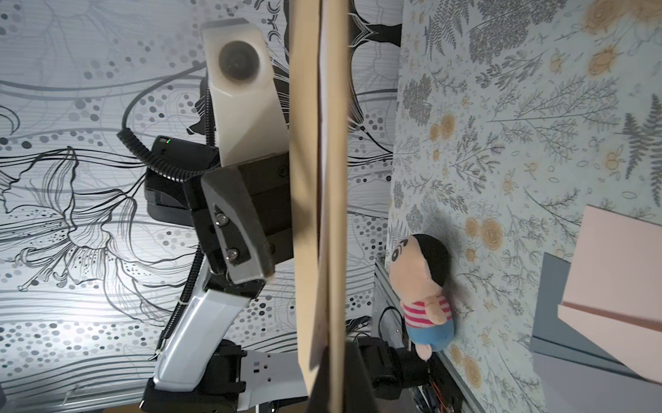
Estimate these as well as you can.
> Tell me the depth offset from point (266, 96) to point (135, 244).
By about 0.533 m.
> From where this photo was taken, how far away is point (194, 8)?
Close to 0.595 m.
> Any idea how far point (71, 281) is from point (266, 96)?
My estimate is 0.804 m.
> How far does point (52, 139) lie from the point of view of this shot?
About 0.616 m.
